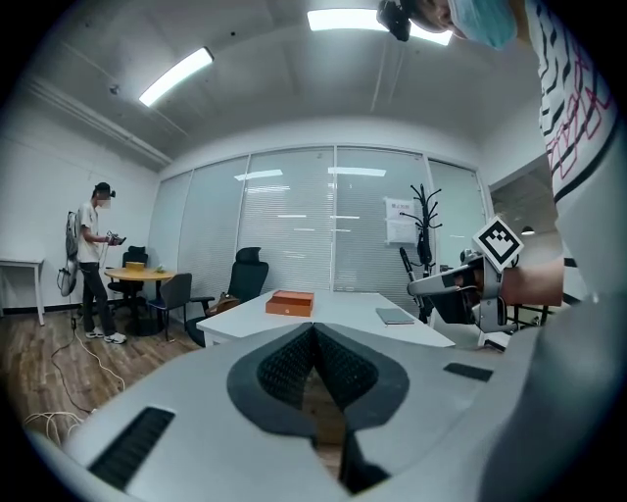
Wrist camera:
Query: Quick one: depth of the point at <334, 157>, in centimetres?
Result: 154.8 cm
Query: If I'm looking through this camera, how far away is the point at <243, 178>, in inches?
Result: 66.5 in
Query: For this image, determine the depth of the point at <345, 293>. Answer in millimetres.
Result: 1345 mm
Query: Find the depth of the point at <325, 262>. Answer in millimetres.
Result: 1479 mm
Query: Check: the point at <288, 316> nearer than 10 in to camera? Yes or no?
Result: no
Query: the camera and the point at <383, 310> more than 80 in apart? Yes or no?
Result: no
